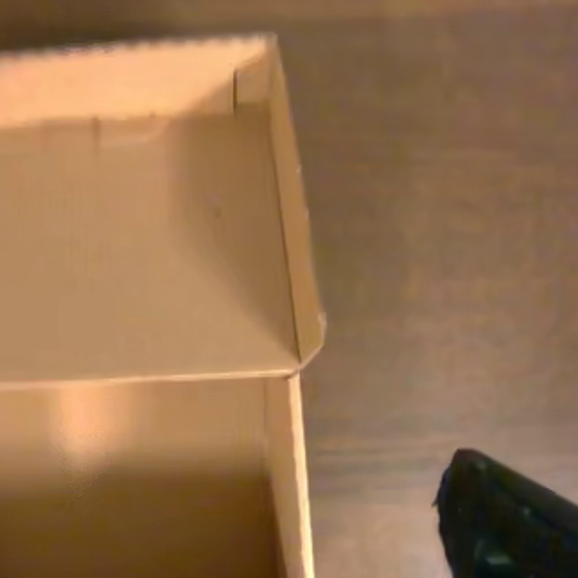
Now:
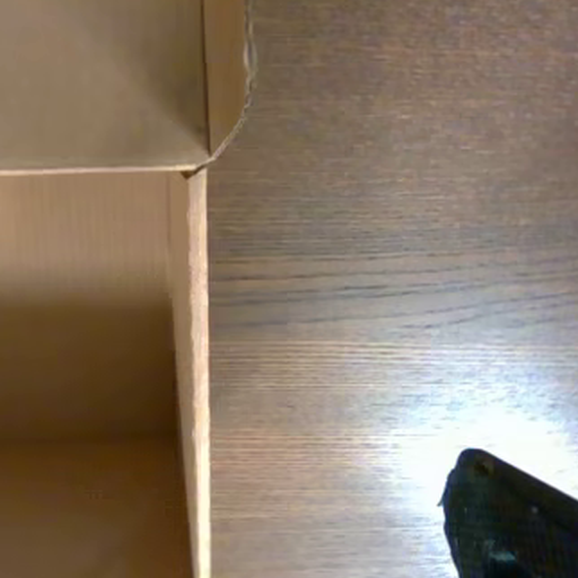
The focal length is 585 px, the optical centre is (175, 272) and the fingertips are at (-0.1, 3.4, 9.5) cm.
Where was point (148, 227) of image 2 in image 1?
[250, 416]
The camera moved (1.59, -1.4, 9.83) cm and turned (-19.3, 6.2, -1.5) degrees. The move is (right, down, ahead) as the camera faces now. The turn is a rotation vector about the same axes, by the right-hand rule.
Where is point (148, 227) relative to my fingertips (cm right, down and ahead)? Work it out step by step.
Match in image 1: (250, 416)
Lens distortion: small
Corrected for the turn = (250, 416) rotated by (19.3, -6.2, 1.5) degrees = (184, 217)
Shift in x = 184 − 148 = 36 px
Pixels from centre = 184 − 175 = 9 px
Depth = (focal length × move right − pixels from centre × move ahead) ÷ shift = (585 × 1.59 − 9 × 9.83) ÷ 36 = (930.15 − 88.47) ÷ 36 = 841.68 ÷ 36 = 23.4 cm
Right of the camera = (x − centre x) × depth ÷ focal length = (148 − 175) × 23.4 ÷ 585 = -1.1 cm
Down from the camera = (y − centre y) × depth ÷ focal length = (227 − 272) × 23.4 ÷ 585 = -1.8 cm
Offset = (right, down, depth) − fingertips = (-1.1, -1.8, 23.4) − (-0.1, 3.4, 9.5) = (-1.0, -5.2, 13.9) cm
If I closed now, would that point be between the fingertips? no
